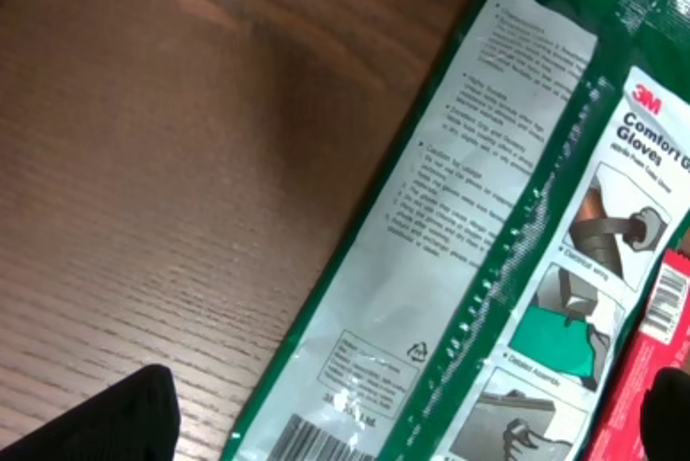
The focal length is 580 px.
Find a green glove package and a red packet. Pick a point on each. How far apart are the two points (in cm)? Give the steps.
Green glove package: pixel (605, 79), depth ≈ 24.5 cm
Red packet: pixel (683, 283), depth ≈ 26.0 cm
Gap across the image ≈ 9.8 cm
Depth gap = 26.0 - 24.5 = 1.5 cm
Total distance = √(gap across the image² + depth gap²) = √(9.8² + 1.5²) = 9.9 cm
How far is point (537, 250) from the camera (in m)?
0.235
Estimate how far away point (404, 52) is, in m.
0.243
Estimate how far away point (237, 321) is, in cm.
23.0
